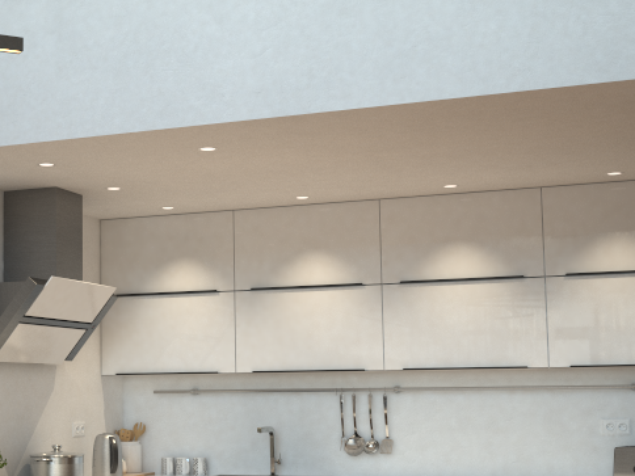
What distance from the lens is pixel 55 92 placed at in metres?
4.82

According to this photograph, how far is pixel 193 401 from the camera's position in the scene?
703 centimetres

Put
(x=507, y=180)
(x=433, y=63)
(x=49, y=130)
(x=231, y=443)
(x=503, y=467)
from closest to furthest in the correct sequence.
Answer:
(x=433, y=63), (x=49, y=130), (x=507, y=180), (x=503, y=467), (x=231, y=443)

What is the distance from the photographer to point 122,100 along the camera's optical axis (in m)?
4.72

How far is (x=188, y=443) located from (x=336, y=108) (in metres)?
3.20

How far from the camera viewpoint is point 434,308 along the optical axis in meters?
6.38

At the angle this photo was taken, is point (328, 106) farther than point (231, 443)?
No

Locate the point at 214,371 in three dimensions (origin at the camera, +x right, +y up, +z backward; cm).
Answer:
(-59, -77, -668)

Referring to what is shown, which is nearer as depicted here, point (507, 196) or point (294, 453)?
point (507, 196)

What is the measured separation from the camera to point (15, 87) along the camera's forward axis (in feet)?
16.0

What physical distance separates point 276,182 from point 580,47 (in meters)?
2.08

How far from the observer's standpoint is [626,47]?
13.8ft

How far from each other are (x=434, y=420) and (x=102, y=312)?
76.9 inches

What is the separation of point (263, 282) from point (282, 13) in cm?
239

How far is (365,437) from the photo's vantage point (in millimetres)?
6718

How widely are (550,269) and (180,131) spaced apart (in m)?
2.40

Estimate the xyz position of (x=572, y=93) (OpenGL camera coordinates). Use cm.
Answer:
(91, 52, -434)

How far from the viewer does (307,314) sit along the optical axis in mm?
6568

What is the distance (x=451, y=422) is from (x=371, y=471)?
54 centimetres

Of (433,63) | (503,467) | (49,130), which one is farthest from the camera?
(503,467)

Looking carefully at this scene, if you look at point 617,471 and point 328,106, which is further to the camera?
point 617,471

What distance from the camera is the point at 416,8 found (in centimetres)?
442

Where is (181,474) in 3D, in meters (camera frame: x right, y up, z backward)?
(-0.81, -1.41, -6.89)
